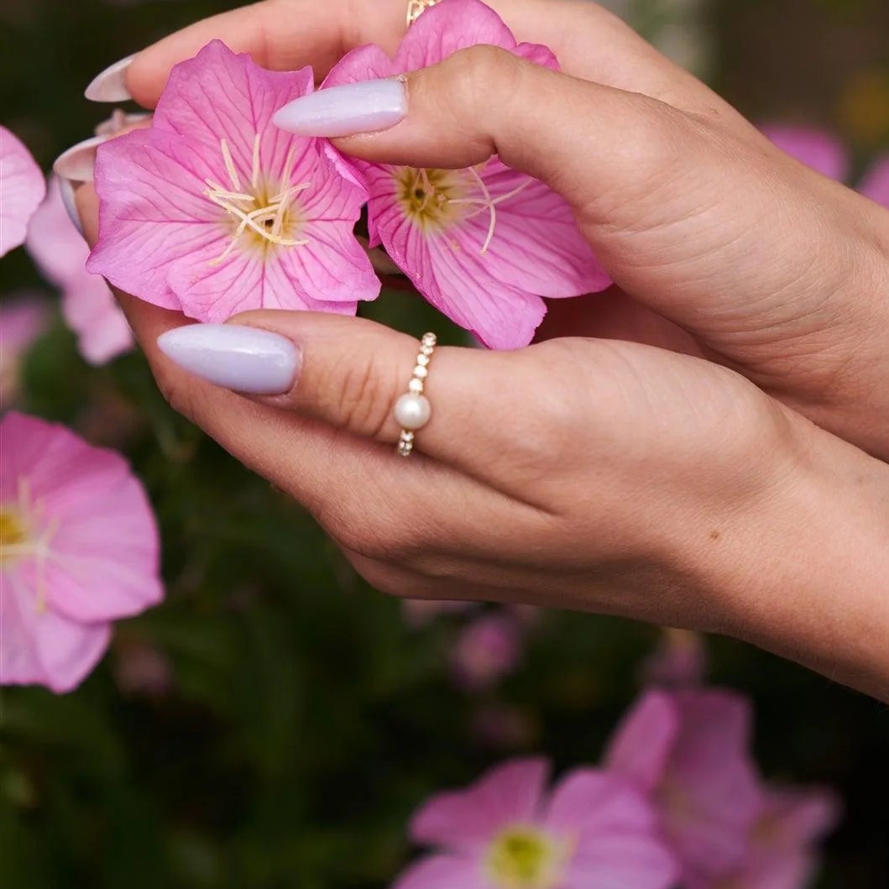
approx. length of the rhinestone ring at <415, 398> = 18 millimetres
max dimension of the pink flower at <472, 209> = 53 millimetres
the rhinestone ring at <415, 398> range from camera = 318 millimetres
